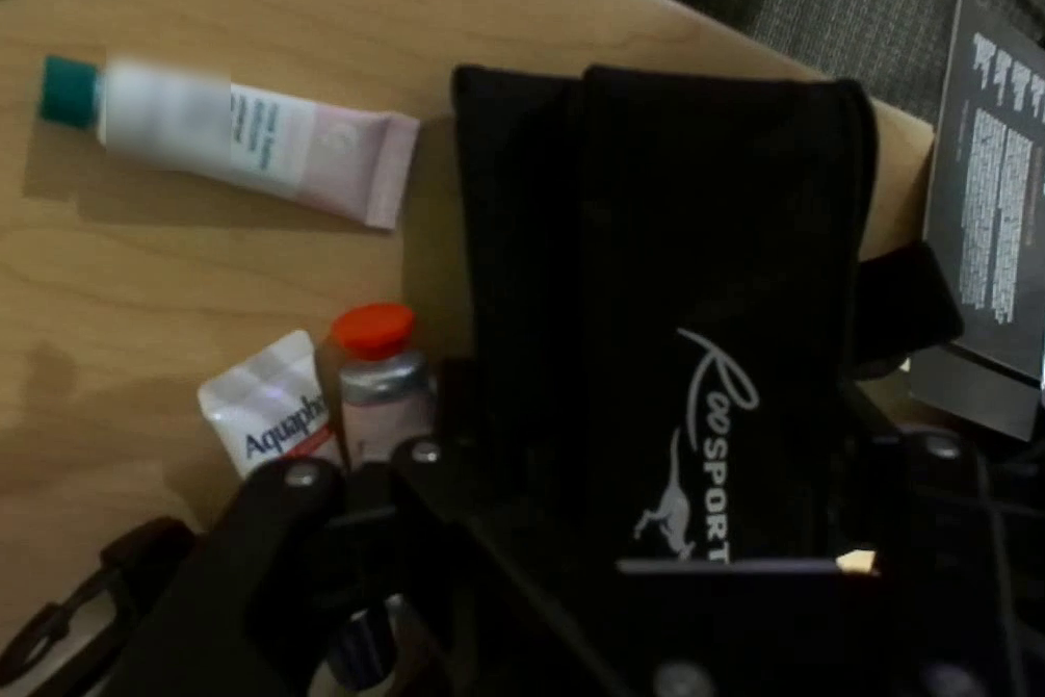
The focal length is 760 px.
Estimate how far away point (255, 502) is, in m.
0.107
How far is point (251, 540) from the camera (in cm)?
9.9
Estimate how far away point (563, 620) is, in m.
0.078
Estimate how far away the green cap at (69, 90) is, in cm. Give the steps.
True span: about 1.1 cm
Edge pixels: (65, 124), (74, 61)
Apparent span = sqrt((74 - 65)^2 + (124 - 61)^2) = 64 px
Depth = focal length * true span / apparent span = 760 * 1.1 / 64 = 13.1 cm
